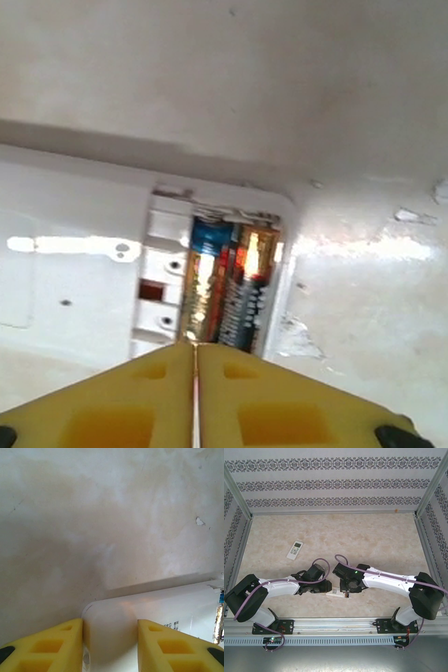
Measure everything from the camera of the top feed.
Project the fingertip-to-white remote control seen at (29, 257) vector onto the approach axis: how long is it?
I'd say 3.9 cm.
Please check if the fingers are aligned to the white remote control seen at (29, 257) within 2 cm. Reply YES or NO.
NO
